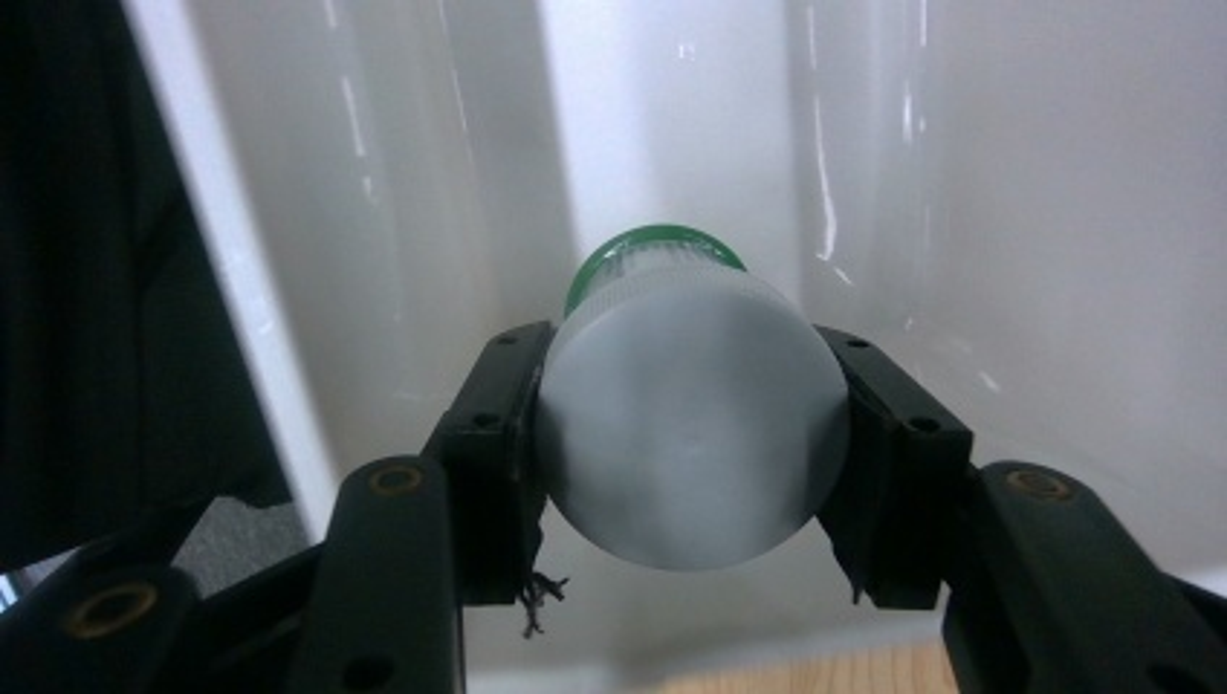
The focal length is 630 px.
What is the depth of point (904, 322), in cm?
23.4
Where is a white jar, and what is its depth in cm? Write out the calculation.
Position in the image: (693, 435)
Endpoints: (546, 354), (844, 459)
Size in pixels = sqrt((844 - 546)^2 + (459 - 354)^2) = 316 px
Actual size ≈ 4.2 cm
Distance = focal length * actual size / size in pixels = 630 * 4.2 / 316 = 8.4 cm
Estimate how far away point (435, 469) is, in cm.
7.2
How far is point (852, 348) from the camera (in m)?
0.094
